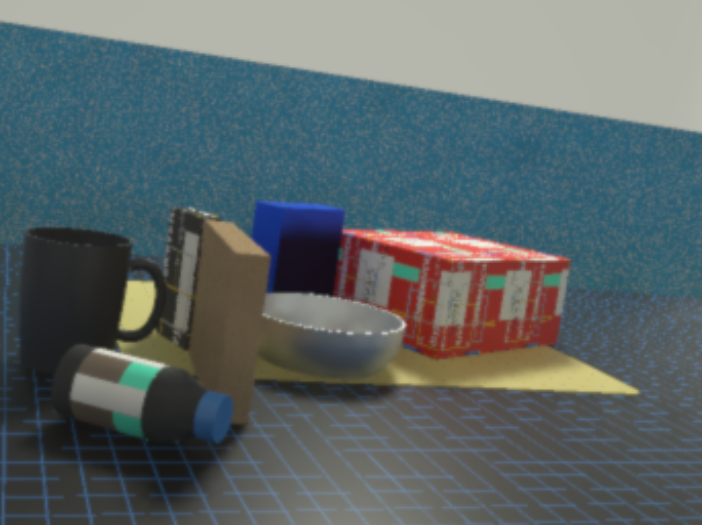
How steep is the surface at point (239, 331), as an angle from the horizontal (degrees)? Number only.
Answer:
90
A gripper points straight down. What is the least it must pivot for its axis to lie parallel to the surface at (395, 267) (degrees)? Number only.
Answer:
0
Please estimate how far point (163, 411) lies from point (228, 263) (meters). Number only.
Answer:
0.12
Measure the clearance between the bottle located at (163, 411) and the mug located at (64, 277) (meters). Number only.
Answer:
0.06
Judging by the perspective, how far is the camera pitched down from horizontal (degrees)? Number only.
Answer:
8
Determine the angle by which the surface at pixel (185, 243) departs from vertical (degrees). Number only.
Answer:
0
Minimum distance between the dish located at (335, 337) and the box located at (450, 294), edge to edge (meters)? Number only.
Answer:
0.05
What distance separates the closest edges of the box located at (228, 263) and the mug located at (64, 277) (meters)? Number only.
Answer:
0.03
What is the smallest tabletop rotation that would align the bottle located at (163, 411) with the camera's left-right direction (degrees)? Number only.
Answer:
15
